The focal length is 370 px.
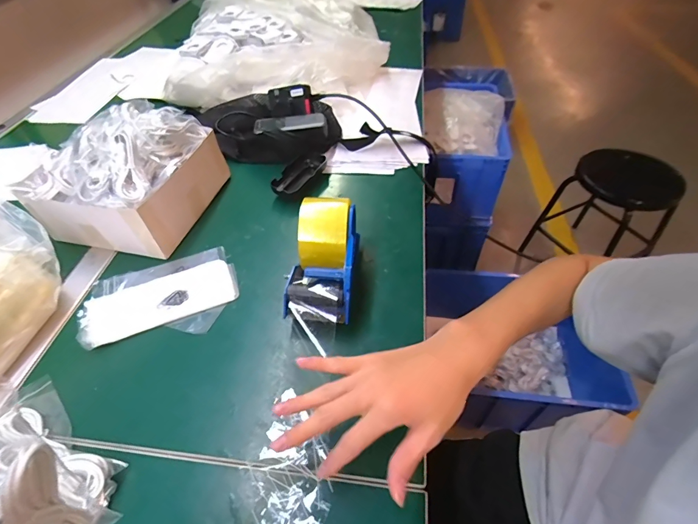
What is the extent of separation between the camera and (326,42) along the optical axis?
2.759ft

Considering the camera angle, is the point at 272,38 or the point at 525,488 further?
the point at 272,38

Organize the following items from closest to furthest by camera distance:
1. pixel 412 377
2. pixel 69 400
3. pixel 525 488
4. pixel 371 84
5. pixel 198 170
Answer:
pixel 412 377 < pixel 69 400 < pixel 525 488 < pixel 198 170 < pixel 371 84

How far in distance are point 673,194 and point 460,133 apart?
68.3cm

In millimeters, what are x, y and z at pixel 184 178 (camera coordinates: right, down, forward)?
(-236, -119, 528)

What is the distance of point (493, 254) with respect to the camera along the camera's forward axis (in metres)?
1.70

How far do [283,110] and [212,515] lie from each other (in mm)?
618

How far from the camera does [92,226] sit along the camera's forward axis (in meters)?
0.50

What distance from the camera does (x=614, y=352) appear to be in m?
0.33

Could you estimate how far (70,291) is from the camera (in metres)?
0.49

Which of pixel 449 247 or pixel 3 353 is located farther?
pixel 449 247

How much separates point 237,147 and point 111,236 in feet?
0.90

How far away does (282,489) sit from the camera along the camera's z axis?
1.101ft

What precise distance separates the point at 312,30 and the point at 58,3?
195.5cm

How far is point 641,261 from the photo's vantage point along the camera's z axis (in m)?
0.36

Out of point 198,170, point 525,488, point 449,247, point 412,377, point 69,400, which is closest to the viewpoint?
point 412,377

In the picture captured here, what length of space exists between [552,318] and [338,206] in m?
0.27

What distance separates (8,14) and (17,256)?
227.1 centimetres

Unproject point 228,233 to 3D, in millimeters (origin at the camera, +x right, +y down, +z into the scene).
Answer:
(-182, -43, 557)

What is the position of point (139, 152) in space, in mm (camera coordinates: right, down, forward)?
(-283, -148, 499)

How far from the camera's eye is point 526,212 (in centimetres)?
179.3

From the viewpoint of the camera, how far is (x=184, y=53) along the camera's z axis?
85.7 cm

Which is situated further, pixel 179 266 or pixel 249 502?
pixel 179 266
